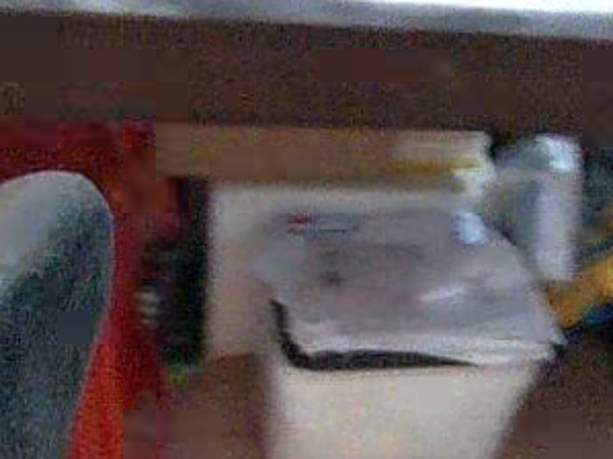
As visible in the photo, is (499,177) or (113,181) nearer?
(113,181)

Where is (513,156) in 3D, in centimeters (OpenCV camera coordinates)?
(27.7, -9.8, 110.4)

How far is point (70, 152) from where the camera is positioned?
74.9cm

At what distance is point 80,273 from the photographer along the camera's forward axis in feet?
0.297

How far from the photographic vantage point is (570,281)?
1.062 metres

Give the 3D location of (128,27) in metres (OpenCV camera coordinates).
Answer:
(-0.089, -0.101, 0.412)

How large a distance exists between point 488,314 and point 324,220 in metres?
0.230

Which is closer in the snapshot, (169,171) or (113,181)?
(113,181)

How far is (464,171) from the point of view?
1.092 meters

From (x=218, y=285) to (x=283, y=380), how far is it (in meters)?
0.217

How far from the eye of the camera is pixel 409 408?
0.970 m

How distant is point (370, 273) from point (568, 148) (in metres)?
0.335

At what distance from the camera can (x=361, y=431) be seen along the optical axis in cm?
99.2

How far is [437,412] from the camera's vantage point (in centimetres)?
98.6

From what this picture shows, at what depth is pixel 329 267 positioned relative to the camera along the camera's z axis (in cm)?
97.1

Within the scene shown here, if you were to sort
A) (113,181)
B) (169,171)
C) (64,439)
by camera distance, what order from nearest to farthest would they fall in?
(64,439)
(113,181)
(169,171)

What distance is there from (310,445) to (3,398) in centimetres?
96.1

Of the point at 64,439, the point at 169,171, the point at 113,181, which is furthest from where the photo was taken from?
the point at 169,171

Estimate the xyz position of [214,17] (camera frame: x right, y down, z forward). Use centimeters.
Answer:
(-4.6, -10.6, 41.2)

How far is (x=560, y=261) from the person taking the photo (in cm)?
103.4

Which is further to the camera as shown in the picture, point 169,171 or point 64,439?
point 169,171

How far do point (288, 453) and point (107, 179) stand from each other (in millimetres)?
442

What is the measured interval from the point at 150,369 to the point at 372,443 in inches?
10.91
